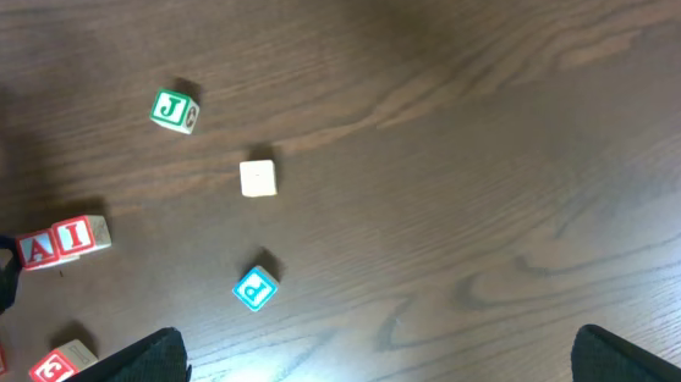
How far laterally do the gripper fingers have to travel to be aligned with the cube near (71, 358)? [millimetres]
Should be 267 mm to the left.

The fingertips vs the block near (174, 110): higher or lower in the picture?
The fingertips are lower in the picture.

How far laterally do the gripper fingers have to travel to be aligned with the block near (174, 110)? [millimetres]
Should be 185 mm to the left.

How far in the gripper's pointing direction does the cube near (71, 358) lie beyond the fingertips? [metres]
0.188 m from the fingertips.

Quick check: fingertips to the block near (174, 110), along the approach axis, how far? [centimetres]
29.6 cm along the approach axis.

